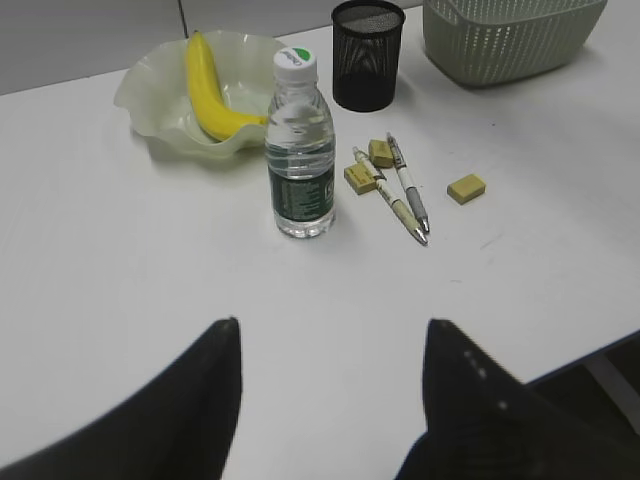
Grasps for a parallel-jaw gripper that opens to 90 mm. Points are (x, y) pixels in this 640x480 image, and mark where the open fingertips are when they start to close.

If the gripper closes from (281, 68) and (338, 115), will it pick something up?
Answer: Yes

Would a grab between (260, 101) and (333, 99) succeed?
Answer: Yes

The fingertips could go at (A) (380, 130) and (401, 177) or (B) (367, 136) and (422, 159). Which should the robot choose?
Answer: A

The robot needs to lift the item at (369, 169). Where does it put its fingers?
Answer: [[353, 161], [391, 183]]

